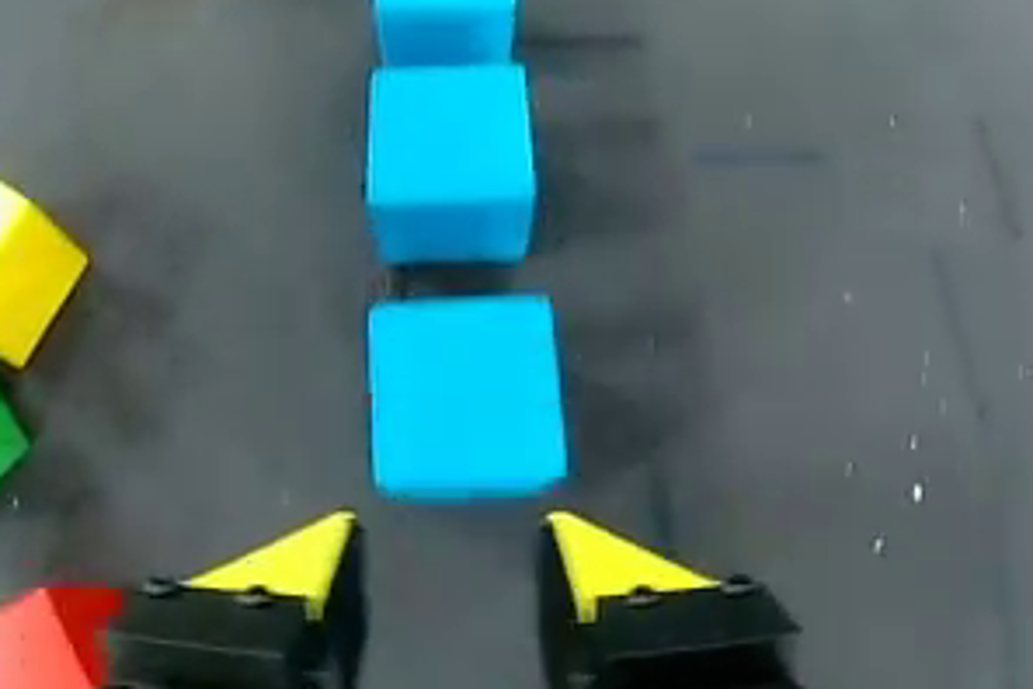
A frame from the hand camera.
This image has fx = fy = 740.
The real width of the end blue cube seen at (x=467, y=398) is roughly 3.0cm.
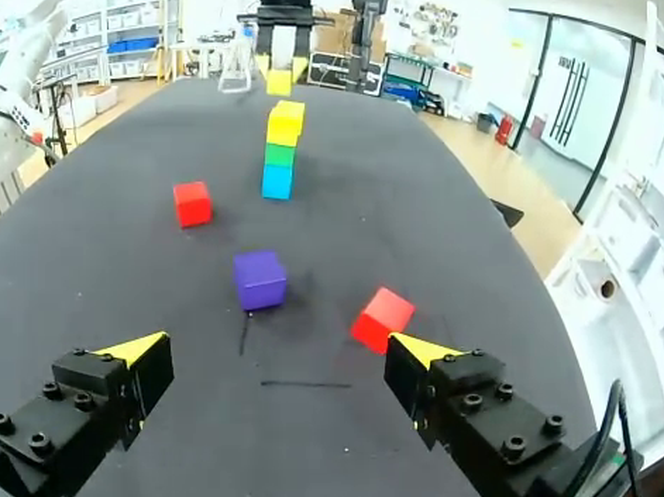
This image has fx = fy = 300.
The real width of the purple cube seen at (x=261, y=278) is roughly 3.4cm.
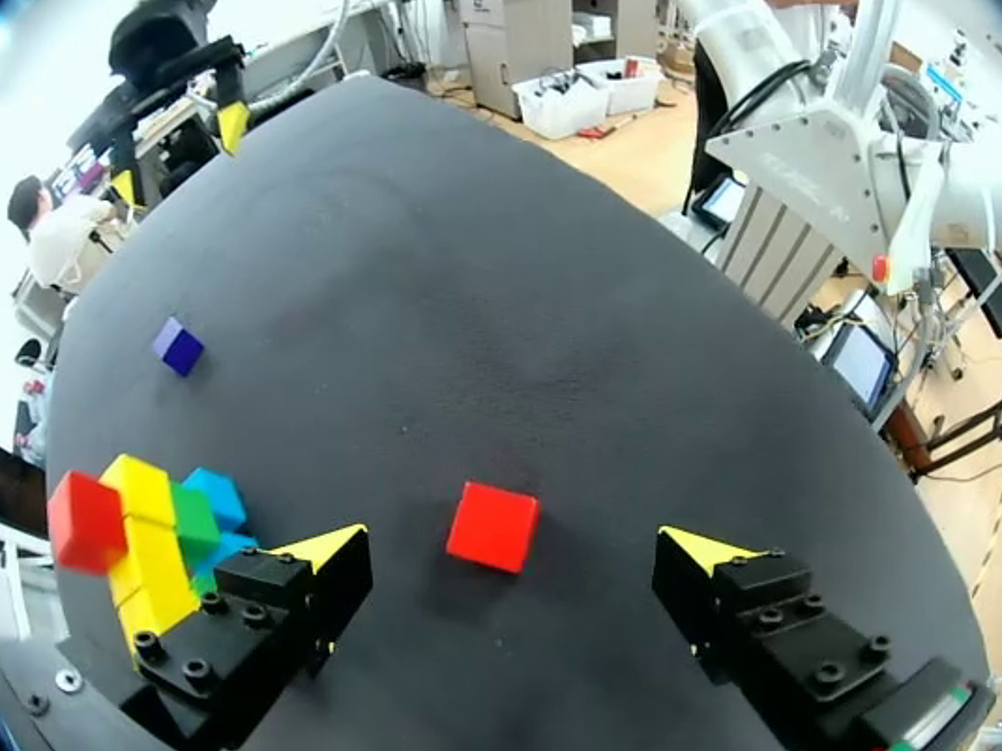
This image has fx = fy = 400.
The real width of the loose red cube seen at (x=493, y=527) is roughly 3.2cm.
